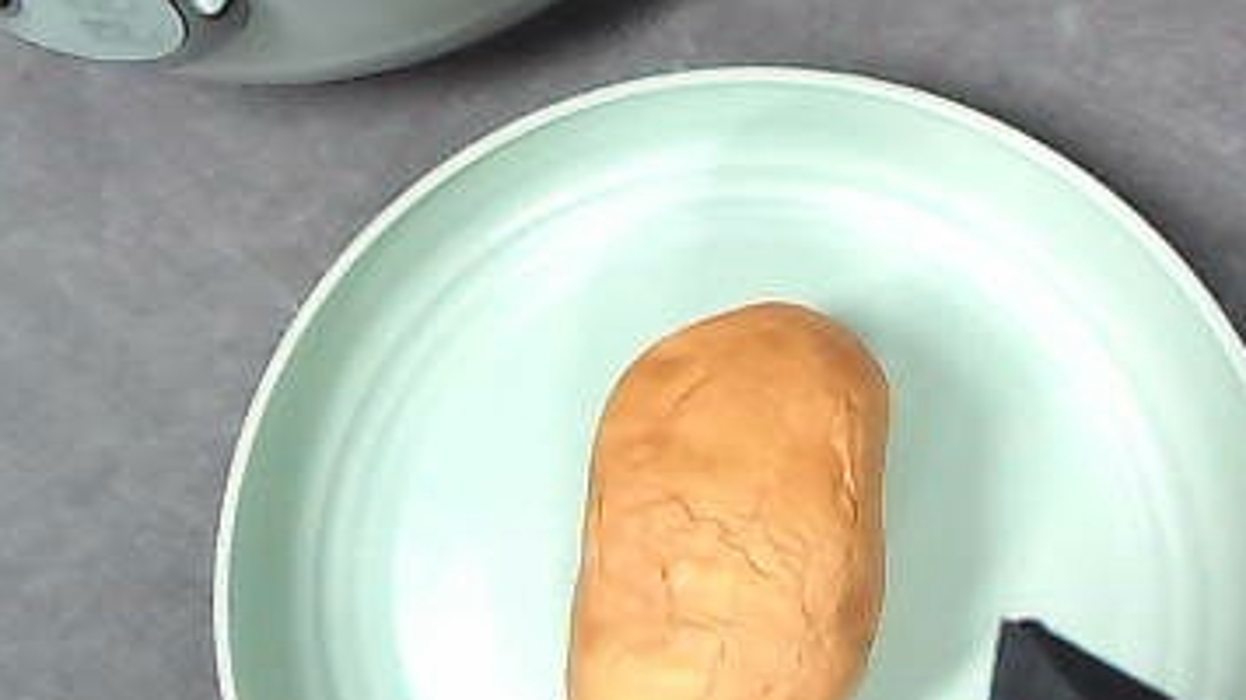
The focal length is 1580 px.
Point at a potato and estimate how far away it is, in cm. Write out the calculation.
Location: (736, 551)
Edges: (585, 540), (884, 576)
Span in the image = sqrt((884 - 585)^2 + (576 - 540)^2) = 301 px
Physical span: about 5.0 cm
Depth = focal length * physical span / span in the image = 1580 * 5.0 / 301 = 26.2 cm
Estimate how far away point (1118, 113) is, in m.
0.32
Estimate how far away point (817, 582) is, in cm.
25.9
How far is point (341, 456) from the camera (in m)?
0.34
